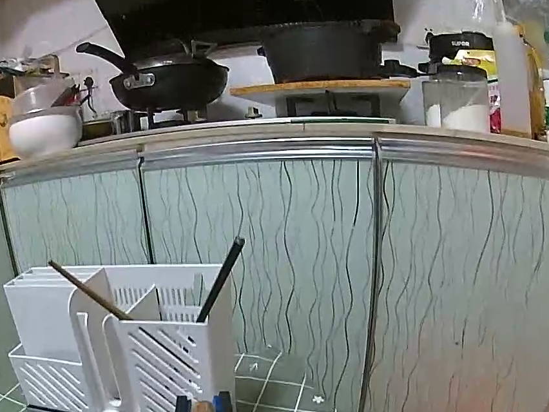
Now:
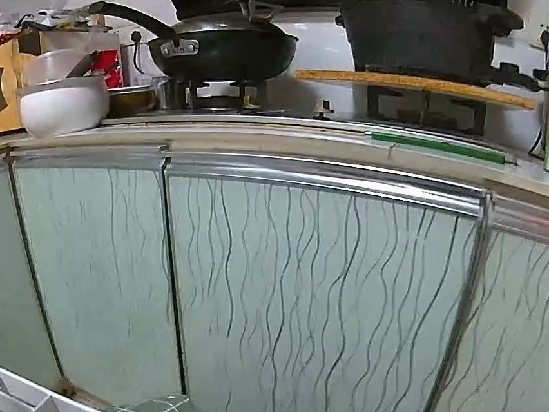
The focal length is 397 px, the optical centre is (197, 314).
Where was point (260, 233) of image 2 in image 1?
[218, 202]
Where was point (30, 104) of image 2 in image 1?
[19, 129]
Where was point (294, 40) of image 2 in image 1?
[226, 70]
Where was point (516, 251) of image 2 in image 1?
[404, 174]
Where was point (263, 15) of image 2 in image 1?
[202, 52]
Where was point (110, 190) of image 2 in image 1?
[94, 191]
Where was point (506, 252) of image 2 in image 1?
[397, 176]
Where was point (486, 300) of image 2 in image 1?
[392, 215]
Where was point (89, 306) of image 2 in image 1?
hidden
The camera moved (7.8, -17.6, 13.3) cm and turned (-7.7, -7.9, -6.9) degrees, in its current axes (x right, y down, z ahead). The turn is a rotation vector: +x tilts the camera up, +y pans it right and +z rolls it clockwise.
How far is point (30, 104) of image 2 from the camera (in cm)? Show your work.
Same point in image 1: (19, 129)
Lens distortion: too large to triangulate
Depth ≈ 65.5 cm
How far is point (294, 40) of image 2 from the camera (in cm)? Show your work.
Same point in image 1: (226, 70)
Lens distortion: too large to triangulate
Depth ≈ 65.5 cm
